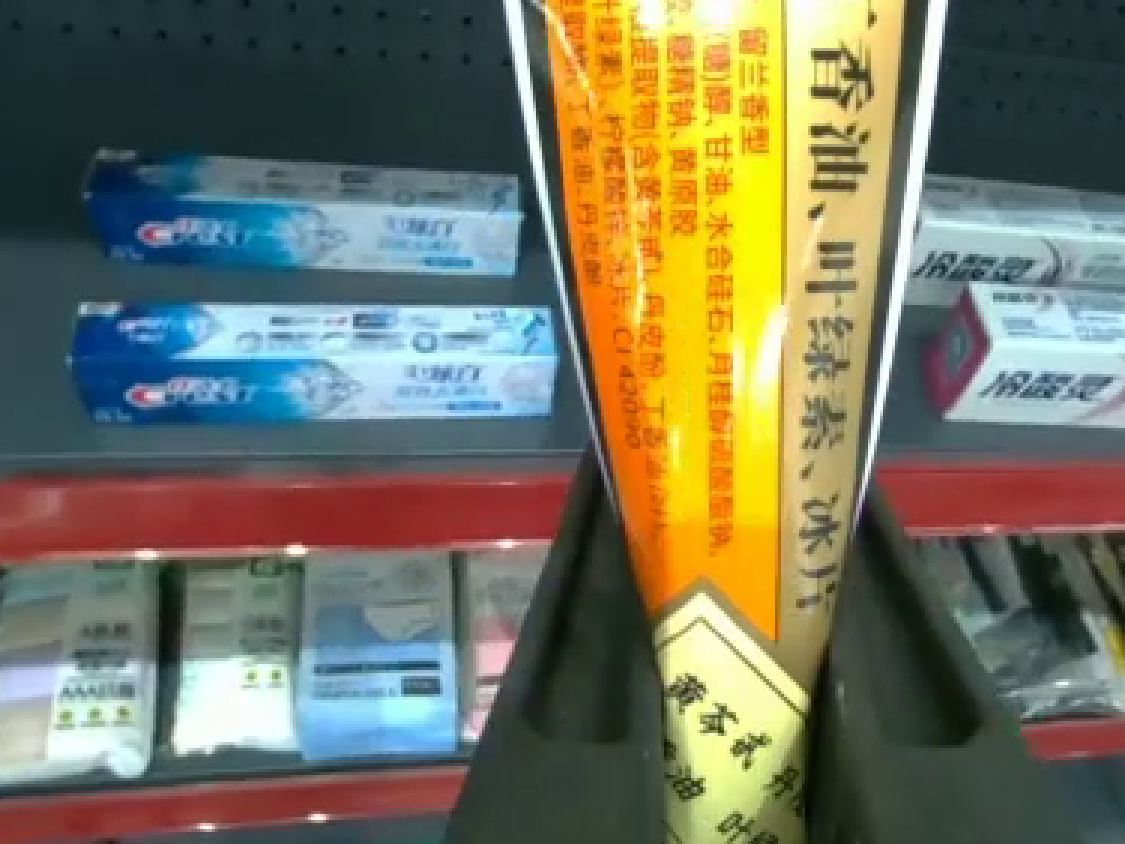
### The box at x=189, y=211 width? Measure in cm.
about 5.0 cm

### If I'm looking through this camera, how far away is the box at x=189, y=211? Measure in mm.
about 463 mm

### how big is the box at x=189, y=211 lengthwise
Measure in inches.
about 7.9 in

